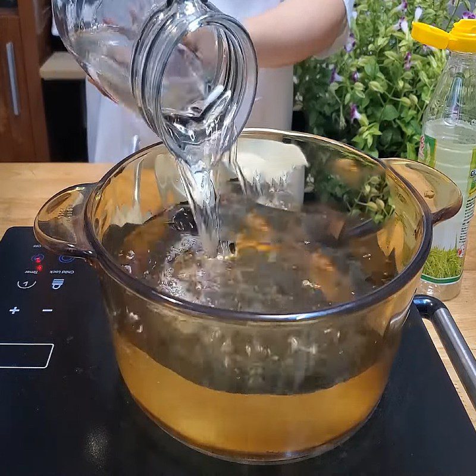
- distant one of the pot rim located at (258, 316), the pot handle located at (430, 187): the pot handle
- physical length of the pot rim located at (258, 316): 21.4 centimetres
